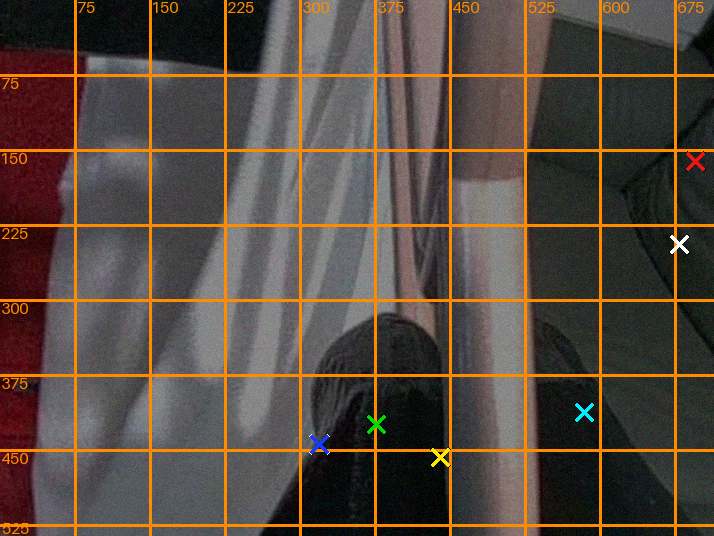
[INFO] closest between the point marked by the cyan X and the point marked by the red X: point marked by the cyan X
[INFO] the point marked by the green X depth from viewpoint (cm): 6.9
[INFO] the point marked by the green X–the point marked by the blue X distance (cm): 0.5
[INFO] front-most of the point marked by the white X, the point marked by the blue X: point marked by the blue X
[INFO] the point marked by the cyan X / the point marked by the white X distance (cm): 88.5
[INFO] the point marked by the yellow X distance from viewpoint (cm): 6.6
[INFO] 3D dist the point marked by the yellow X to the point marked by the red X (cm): 94.6
